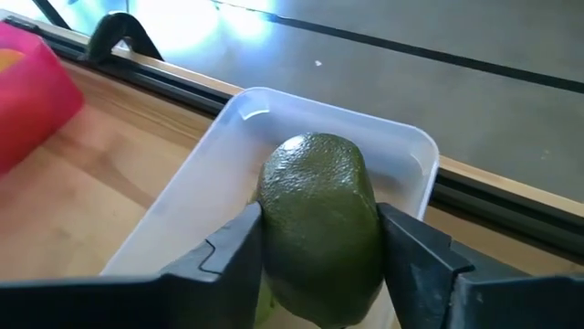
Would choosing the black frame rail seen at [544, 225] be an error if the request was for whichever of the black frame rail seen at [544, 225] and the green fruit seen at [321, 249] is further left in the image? yes
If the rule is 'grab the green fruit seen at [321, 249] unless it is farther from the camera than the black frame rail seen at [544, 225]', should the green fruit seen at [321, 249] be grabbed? yes
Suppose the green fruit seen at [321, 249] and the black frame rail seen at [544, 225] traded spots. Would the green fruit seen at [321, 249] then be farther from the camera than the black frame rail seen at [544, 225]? yes
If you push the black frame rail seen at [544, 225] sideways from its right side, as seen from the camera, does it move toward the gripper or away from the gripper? toward the gripper
